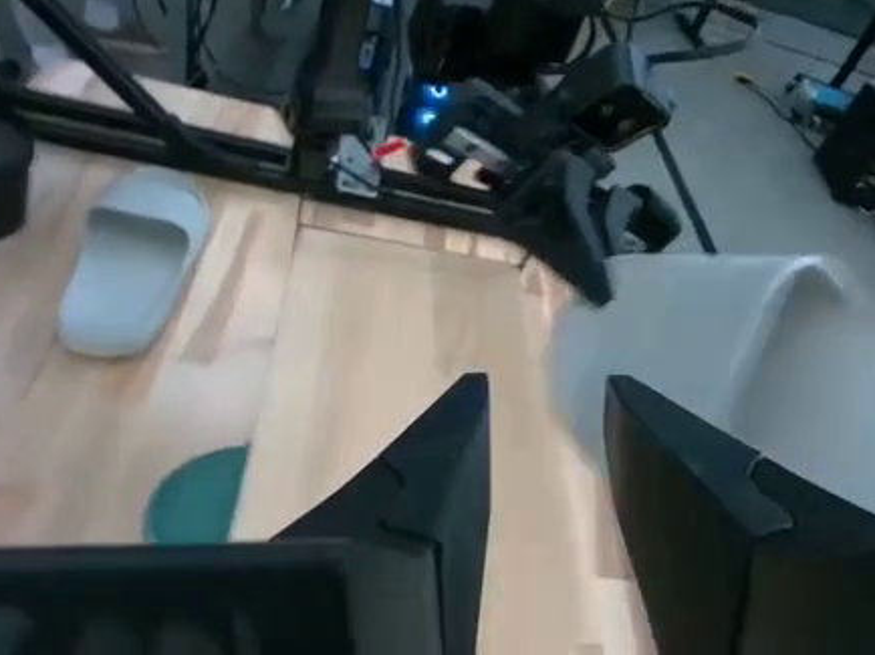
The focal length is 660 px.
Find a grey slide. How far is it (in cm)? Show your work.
Position in the image: (148, 218)
Edges: (82, 248), (184, 280)
Span in the image = sqrt((184 - 82)**2 + (280 - 248)**2) = 107 px
Actual span ~ 9.8 cm
Distance = focal length * actual span / span in the image = 660 * 9.8 / 107 = 60.4 cm
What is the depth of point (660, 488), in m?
0.082
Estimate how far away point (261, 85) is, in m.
2.260
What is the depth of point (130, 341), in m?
0.572
